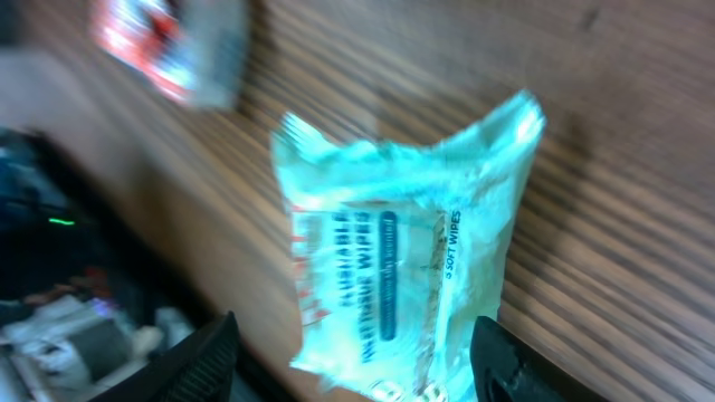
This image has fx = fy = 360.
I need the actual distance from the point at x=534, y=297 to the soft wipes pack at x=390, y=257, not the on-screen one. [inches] 2.3 inches
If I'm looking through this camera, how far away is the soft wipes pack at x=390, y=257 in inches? 4.2 inches
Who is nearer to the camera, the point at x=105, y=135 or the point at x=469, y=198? The point at x=469, y=198
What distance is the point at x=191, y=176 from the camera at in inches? 9.1 inches
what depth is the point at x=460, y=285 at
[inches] 4.2 inches
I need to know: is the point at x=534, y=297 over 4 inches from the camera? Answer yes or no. Yes
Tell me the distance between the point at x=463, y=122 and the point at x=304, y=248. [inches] 2.6 inches
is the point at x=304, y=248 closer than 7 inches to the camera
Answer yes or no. Yes
